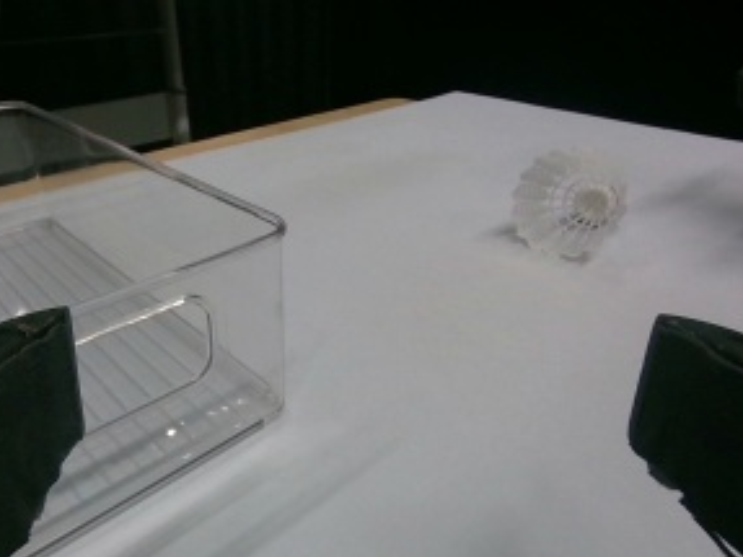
Operator: How far away from the viewer does the shuttlecock sit, in centimeters? Format: JSON
Robot: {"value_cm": 33.1}
Operator: Looking at the shuttlecock, how wide is it, in centimeters? Format: JSON
Robot: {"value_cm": 5.8}
